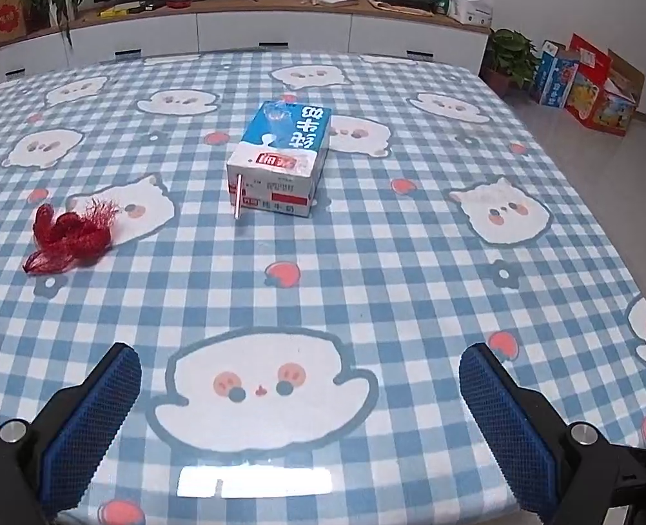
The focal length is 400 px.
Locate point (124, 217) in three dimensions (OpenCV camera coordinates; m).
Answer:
(-0.161, -0.036, 0.295)

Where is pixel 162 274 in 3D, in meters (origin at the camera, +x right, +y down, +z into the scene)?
(-0.111, 0.009, 0.262)

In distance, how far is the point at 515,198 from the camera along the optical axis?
1.166 feet

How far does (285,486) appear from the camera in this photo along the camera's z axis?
0.592ft

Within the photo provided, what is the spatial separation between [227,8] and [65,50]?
27.36 inches

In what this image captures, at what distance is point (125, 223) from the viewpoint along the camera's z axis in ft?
0.95

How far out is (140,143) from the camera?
36.5cm

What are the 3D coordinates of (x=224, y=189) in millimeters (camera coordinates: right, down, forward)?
(-83, -61, 326)

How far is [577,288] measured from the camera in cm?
28.4

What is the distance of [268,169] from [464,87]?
40.6 centimetres

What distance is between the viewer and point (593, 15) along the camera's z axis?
145.4 centimetres

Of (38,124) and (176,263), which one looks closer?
(176,263)

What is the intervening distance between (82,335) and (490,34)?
6.097 feet

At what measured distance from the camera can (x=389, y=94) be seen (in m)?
0.48

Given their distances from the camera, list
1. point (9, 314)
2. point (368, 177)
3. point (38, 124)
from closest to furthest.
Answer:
point (9, 314), point (368, 177), point (38, 124)

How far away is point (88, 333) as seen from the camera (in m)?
0.22

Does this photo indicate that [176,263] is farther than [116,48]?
No

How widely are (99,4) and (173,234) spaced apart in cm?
162.8

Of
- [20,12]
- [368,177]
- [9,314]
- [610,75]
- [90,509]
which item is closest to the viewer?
[90,509]

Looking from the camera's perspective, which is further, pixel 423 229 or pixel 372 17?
pixel 372 17

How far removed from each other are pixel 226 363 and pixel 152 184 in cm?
18.7

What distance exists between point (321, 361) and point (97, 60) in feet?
5.25

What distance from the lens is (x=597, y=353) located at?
0.796 feet
